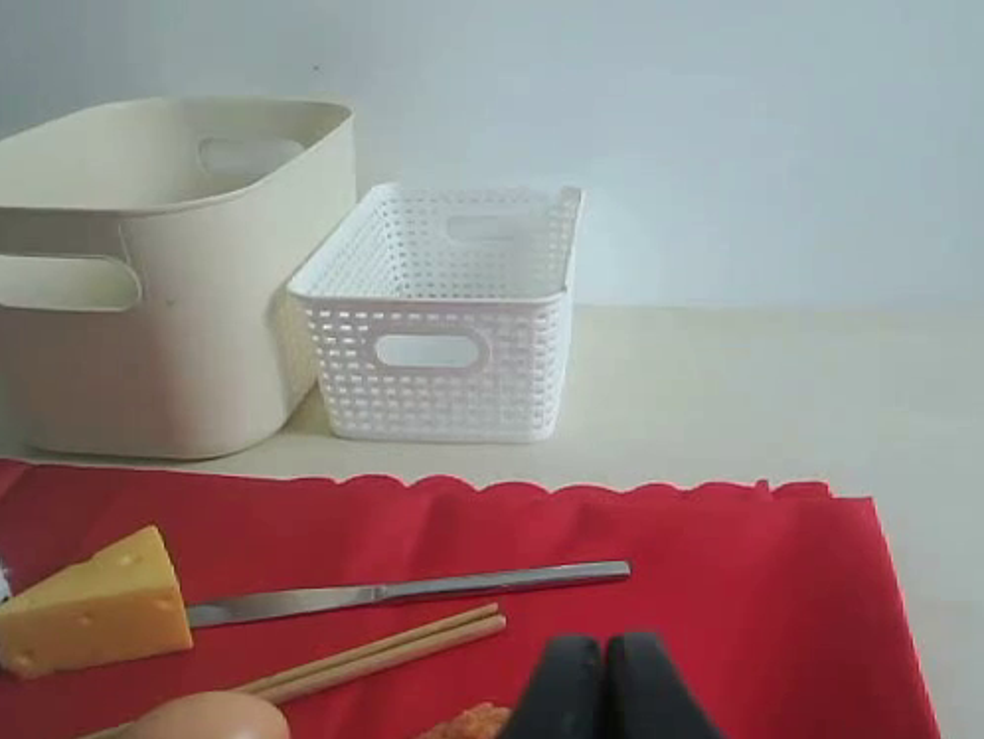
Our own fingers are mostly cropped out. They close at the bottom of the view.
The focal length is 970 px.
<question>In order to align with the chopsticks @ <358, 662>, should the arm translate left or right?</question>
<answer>left</answer>
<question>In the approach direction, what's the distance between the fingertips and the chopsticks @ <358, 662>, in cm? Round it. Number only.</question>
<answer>23</answer>
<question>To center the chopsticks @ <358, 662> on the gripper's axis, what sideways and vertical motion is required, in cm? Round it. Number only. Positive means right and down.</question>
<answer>(-9, 15)</answer>
